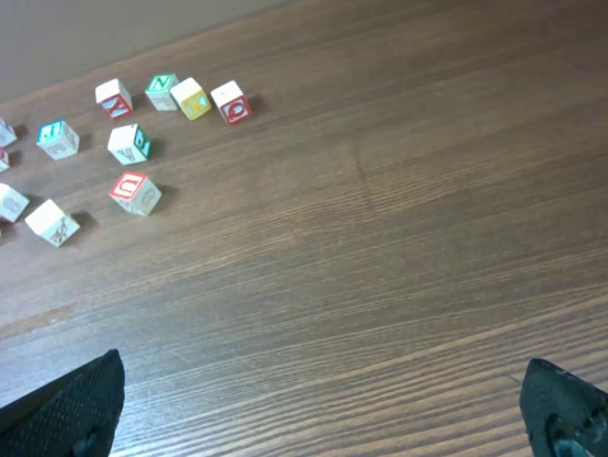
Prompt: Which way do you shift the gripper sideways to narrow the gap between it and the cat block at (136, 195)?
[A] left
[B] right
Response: A

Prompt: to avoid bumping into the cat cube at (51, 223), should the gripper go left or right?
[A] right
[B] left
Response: A

